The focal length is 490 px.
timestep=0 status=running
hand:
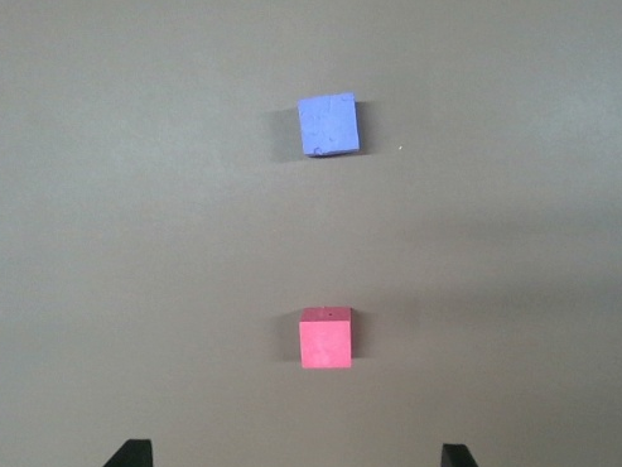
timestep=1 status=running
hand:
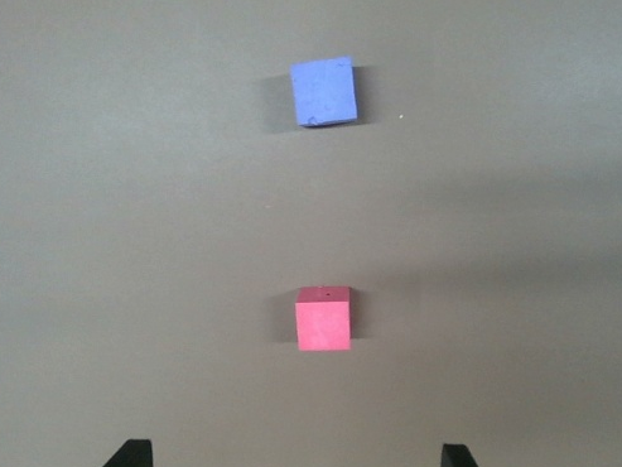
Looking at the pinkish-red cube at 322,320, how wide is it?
6.3 centimetres
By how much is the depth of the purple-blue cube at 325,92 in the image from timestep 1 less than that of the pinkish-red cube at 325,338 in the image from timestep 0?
9.6 centimetres
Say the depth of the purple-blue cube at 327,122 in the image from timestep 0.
52.5 centimetres
